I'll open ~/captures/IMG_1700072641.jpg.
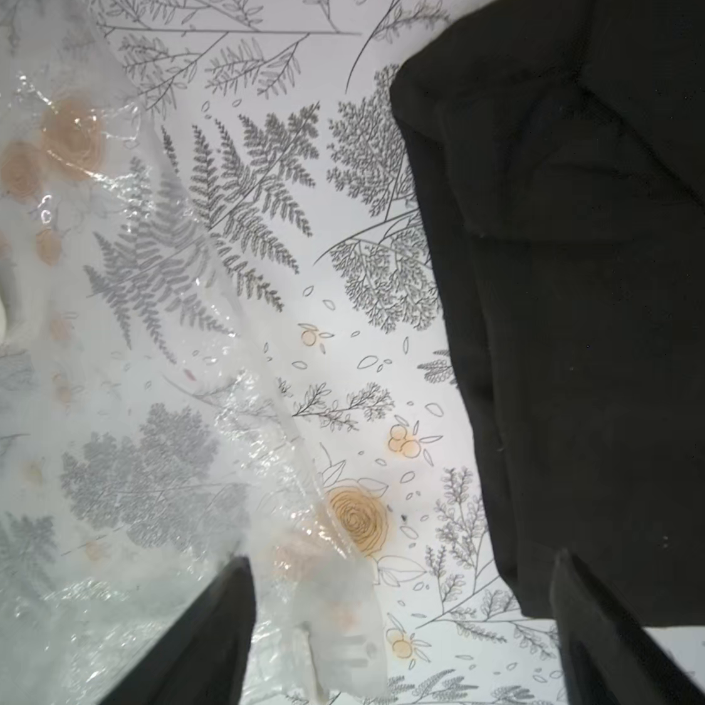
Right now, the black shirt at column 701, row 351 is 14 centimeters from the gripper tips.
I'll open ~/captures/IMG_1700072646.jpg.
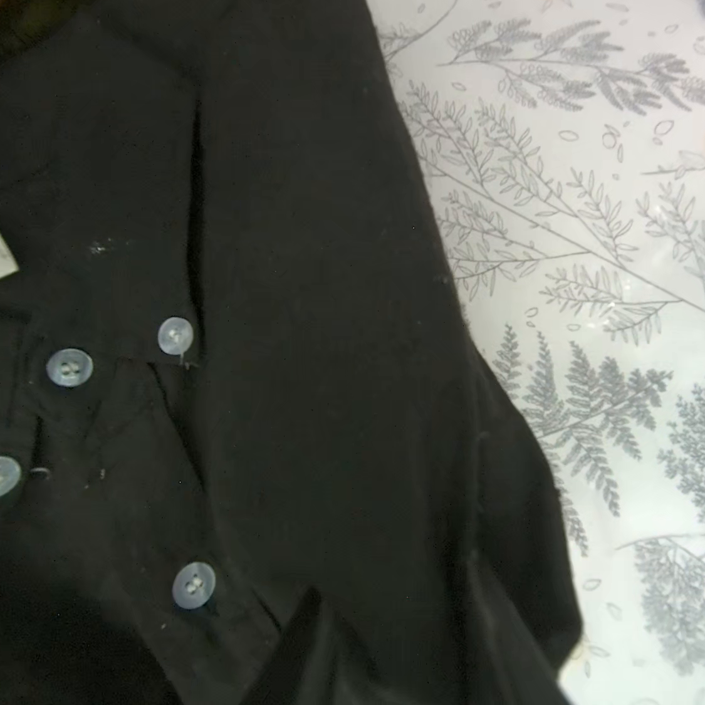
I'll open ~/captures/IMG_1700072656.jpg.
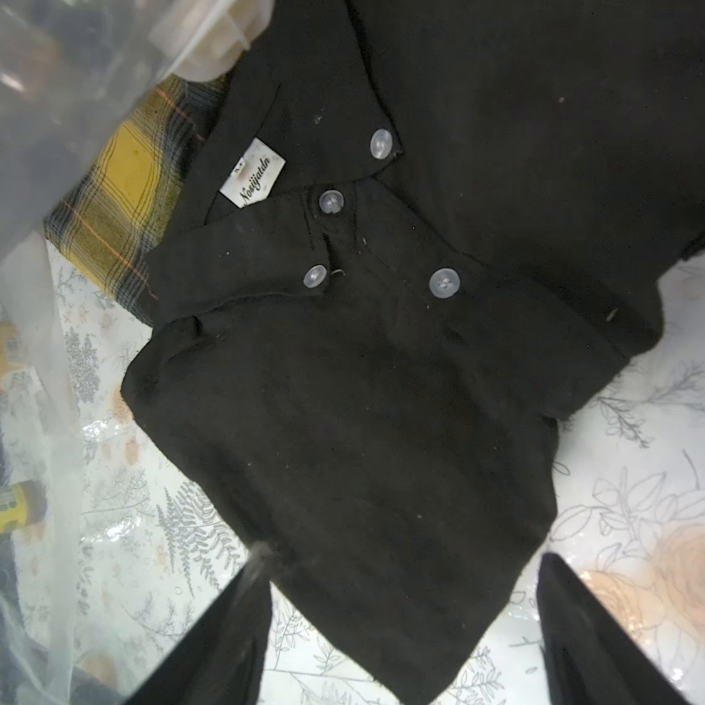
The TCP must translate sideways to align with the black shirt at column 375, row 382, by 1 centimeter left.
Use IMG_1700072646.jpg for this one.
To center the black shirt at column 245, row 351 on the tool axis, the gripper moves 5 centimeters left and 3 centimeters up.
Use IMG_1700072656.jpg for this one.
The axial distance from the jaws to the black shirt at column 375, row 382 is 8 centimeters.
